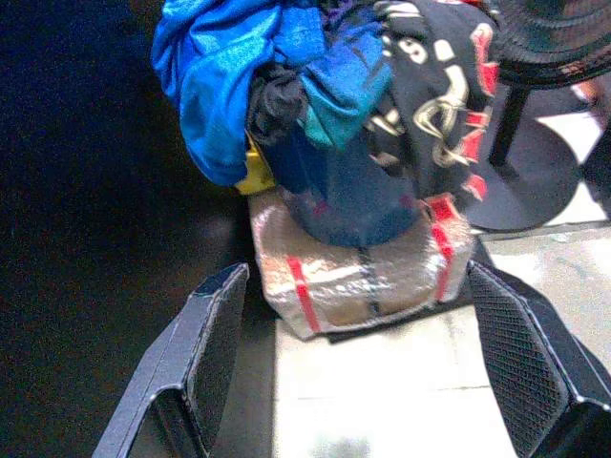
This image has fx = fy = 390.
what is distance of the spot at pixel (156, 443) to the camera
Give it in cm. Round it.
About 7 cm
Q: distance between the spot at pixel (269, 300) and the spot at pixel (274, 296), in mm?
About 10 mm
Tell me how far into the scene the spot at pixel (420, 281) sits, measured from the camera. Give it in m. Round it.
About 0.62 m
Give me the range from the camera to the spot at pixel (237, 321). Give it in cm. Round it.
About 11 cm
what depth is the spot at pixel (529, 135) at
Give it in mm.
About 849 mm
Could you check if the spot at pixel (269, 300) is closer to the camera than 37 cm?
No
